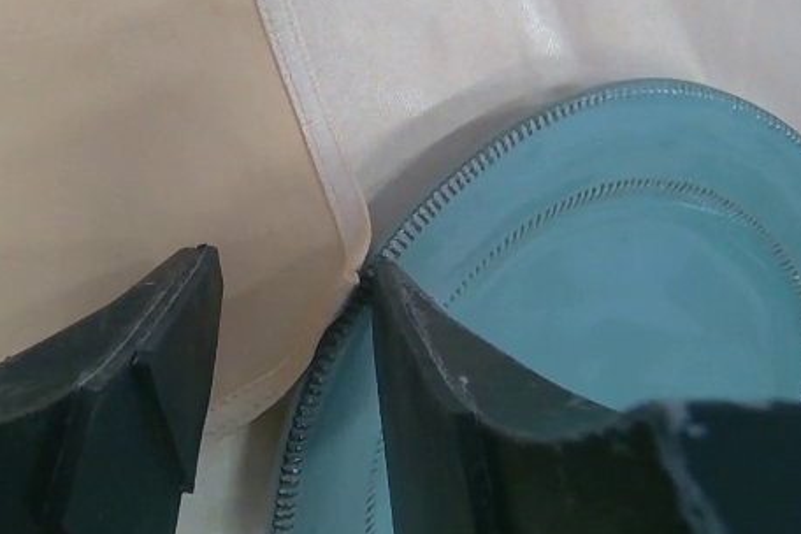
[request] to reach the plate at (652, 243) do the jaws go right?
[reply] Yep
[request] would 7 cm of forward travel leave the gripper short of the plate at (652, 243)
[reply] Nope
